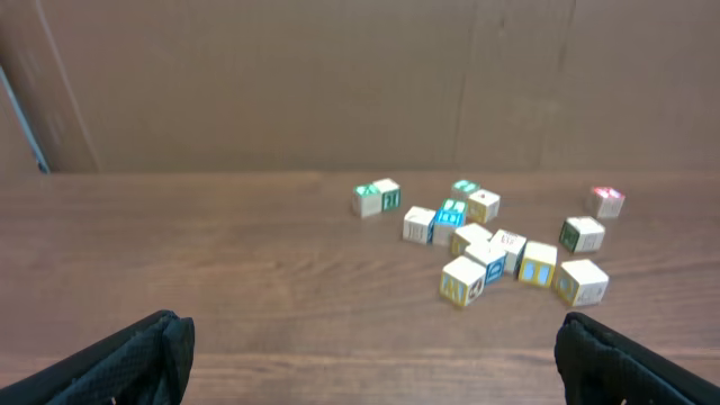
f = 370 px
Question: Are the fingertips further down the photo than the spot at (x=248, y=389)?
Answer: no

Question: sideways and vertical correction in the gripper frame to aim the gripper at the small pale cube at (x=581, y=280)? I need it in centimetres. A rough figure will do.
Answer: 20 centimeters to the right and 14 centimeters down

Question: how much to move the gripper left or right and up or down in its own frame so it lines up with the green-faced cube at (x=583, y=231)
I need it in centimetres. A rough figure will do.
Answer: 25 centimeters to the right and 13 centimeters down

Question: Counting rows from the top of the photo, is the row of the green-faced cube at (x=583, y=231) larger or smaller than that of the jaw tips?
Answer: smaller

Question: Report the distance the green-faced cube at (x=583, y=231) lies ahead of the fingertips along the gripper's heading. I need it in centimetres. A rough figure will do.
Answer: 28 centimeters

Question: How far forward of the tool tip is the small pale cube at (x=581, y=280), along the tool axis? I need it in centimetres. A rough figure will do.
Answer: 20 centimeters

